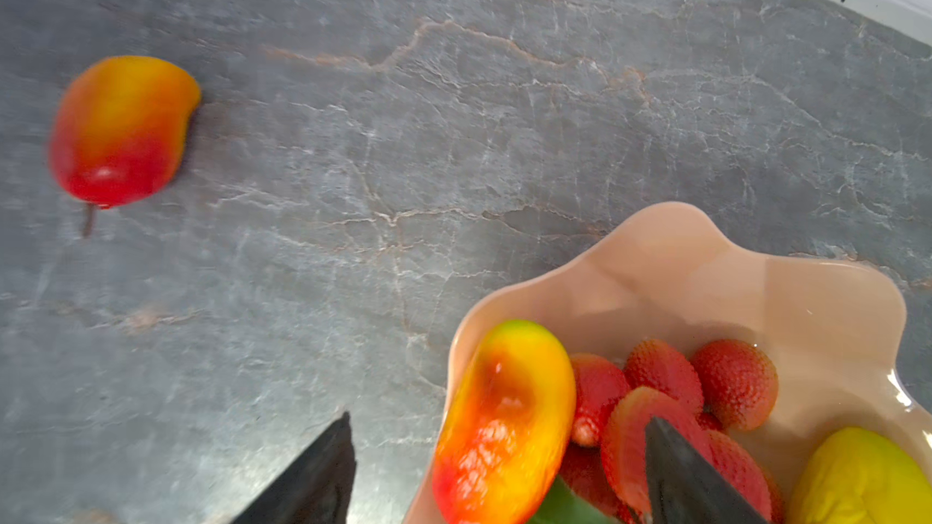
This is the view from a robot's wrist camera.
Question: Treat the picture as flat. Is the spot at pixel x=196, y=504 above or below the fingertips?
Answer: Below

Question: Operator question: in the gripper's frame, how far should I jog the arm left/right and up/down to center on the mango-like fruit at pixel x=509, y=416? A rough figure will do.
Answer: Right: 1 cm, down: 3 cm

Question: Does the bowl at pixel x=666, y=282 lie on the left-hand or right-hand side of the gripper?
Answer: Right

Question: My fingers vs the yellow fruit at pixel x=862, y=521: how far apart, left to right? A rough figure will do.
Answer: Right: 15 cm

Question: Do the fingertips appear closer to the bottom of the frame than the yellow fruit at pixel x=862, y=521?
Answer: No

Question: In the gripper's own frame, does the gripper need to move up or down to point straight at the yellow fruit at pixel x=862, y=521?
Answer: Down

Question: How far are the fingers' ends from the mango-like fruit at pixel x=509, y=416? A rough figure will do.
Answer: About 4 cm

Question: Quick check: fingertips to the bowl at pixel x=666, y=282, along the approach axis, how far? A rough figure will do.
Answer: About 9 cm

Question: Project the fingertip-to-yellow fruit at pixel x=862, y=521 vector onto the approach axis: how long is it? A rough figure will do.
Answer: About 2 cm

